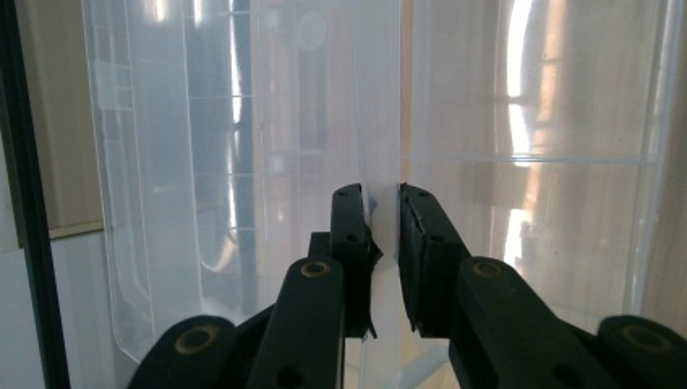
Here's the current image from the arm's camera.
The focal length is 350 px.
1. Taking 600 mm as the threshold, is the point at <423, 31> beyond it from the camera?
Nope
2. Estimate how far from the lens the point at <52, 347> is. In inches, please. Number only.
31.2
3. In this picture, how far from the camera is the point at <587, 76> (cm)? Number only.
22.2
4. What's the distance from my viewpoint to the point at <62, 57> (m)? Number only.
1.026
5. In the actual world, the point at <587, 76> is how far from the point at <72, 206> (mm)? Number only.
1320
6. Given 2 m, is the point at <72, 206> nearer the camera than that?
Yep
